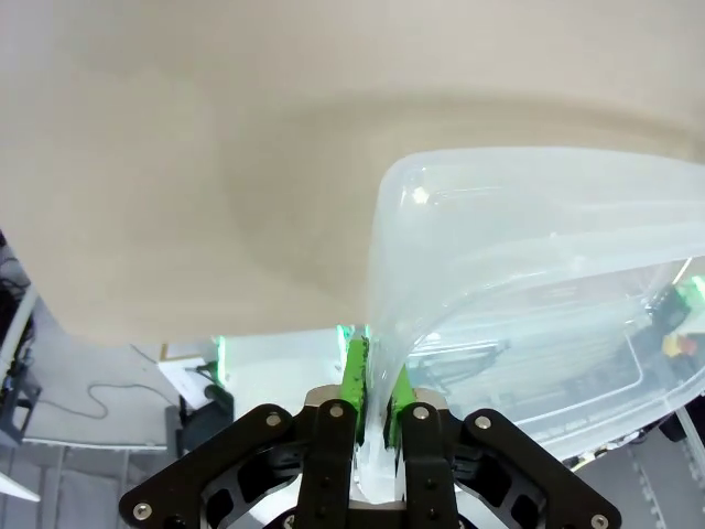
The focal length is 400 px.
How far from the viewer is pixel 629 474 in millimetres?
1934

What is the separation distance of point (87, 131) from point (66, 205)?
0.054m

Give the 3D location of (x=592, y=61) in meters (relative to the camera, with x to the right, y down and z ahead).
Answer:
(0.133, -0.117, 0.173)

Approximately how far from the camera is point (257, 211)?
220 mm

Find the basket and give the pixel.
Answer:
(529, 266)

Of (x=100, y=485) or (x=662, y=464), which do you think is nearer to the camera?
(x=662, y=464)

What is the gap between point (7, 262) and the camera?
1.250 m

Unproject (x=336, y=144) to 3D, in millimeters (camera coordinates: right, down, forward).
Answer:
(-8, -64, 198)

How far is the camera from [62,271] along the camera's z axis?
225mm

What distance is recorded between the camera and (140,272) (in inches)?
9.38

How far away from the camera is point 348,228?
0.238 metres

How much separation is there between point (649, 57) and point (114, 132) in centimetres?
30.9

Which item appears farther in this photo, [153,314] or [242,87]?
[153,314]

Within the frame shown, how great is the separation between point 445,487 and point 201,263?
0.678ft

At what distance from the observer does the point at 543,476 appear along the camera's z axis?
0.271 ft

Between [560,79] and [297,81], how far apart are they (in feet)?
0.461

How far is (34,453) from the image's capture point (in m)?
2.261

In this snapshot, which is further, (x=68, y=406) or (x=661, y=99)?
(x=68, y=406)
